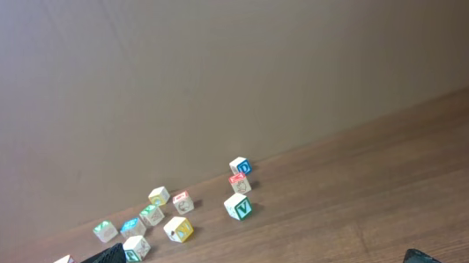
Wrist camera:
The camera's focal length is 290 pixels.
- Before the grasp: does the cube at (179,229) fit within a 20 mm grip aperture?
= no
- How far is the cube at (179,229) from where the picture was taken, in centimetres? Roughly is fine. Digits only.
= 46
